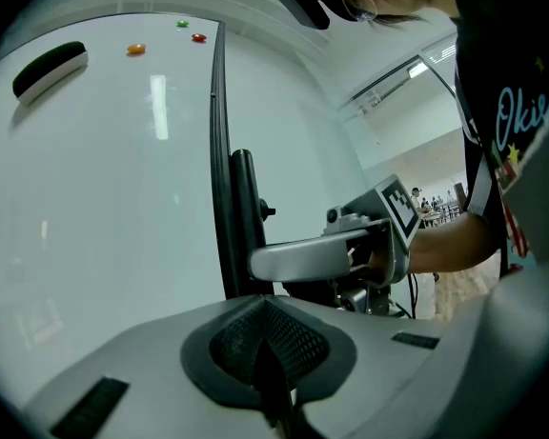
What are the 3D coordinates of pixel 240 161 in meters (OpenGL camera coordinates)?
(-0.032, 0.056, -0.131)

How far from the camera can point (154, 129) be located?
0.380 m

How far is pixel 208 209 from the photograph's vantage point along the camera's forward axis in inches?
17.24

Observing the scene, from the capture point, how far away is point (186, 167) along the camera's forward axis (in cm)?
42.4

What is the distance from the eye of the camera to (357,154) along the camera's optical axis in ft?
3.829

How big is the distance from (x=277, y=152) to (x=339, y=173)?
1.831ft

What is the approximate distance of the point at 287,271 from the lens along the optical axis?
10.3cm

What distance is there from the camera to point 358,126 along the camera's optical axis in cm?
109.0

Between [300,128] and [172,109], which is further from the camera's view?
[300,128]

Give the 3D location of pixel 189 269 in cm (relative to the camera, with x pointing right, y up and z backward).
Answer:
(-24.5, -14.6, -36.1)

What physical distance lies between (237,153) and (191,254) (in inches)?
14.23

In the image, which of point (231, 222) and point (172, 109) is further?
point (172, 109)

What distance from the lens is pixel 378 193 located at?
0.145m

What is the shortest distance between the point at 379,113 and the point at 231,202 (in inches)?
125.10

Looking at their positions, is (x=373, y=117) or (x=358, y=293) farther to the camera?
(x=373, y=117)

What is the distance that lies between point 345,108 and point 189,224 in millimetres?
1673

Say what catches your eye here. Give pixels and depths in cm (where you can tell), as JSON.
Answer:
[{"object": "black post", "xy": [243, 218], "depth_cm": 12.4}, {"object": "whiteboard", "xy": [105, 190]}, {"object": "green magnet", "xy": [183, 23]}, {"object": "red magnet", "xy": [199, 37]}, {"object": "black eraser", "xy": [48, 69]}, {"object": "small knob", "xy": [266, 209]}]

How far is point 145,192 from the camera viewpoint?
0.335 metres
